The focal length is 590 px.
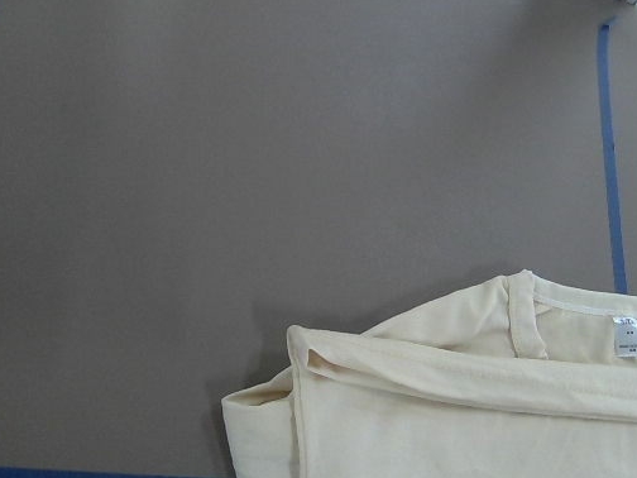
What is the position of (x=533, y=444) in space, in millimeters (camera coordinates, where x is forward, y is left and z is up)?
(320, -120, -114)

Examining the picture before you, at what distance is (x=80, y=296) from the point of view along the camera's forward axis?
281 mm

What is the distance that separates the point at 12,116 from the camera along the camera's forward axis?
0.296 metres

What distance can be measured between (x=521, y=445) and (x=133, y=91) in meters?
0.284

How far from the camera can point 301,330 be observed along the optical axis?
0.985ft

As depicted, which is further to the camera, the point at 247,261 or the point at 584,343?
the point at 584,343

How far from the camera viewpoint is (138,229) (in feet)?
0.977

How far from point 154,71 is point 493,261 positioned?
0.224 m

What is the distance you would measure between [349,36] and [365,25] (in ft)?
0.050

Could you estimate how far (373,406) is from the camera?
11.92 inches

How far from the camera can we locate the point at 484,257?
1.162ft

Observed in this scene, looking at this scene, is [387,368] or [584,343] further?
[584,343]

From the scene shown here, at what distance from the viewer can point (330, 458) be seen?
0.288m

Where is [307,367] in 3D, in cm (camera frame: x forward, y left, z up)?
(29.7, 0.5, -6.5)

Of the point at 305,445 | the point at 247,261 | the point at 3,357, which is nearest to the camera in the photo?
the point at 3,357

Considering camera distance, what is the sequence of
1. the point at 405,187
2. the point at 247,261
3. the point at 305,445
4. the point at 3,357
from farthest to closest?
1. the point at 405,187
2. the point at 247,261
3. the point at 305,445
4. the point at 3,357

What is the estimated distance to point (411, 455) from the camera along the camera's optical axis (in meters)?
0.299

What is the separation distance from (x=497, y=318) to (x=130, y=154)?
223mm

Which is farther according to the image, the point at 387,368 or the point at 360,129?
the point at 360,129

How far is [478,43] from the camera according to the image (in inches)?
15.90

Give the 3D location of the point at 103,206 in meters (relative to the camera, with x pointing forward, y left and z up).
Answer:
(0.296, 0.106, 0.016)

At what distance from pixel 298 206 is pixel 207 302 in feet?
0.240

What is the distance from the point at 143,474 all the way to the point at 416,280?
17.2 cm
